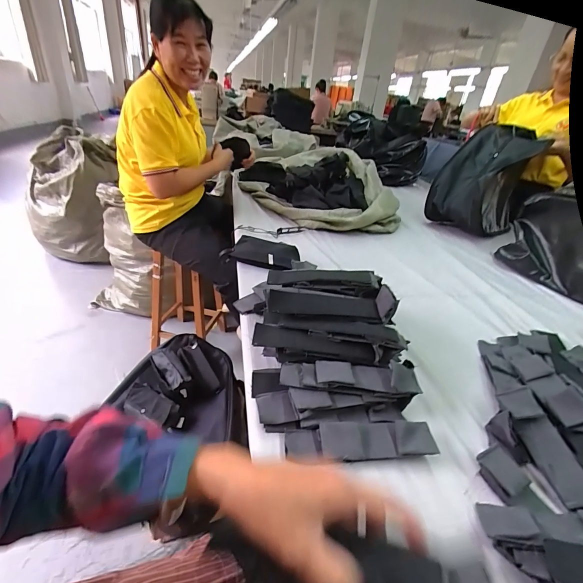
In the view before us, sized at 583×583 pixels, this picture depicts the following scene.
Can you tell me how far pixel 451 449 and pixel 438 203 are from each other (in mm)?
1052

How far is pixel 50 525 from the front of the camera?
0.873 feet

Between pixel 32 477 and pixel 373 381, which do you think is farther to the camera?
pixel 373 381

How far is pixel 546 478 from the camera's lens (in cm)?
41.5

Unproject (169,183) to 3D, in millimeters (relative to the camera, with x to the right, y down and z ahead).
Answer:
(-405, -360, 1072)

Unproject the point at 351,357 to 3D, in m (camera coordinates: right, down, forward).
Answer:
(0.091, 0.101, 0.491)

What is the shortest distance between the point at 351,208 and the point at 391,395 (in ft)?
2.779

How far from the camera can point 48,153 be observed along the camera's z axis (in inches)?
83.67

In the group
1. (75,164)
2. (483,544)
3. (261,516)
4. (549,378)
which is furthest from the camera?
(75,164)

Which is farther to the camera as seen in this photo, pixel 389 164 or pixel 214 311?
pixel 389 164

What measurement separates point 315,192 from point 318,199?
0.041m

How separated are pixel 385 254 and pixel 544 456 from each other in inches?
26.70

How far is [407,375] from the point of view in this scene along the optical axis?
1.536ft

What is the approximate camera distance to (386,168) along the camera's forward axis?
1.915 metres

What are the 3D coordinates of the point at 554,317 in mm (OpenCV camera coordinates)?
(648, 63, 794)

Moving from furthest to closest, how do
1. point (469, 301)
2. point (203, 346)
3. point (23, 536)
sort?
point (203, 346)
point (469, 301)
point (23, 536)

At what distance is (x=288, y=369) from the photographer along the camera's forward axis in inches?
18.70

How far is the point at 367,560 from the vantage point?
0.763ft

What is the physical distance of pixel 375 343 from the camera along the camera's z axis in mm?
485

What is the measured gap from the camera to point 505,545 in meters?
0.335

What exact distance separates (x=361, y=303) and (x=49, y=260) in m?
2.431

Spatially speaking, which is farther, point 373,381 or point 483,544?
point 373,381

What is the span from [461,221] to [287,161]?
920 millimetres
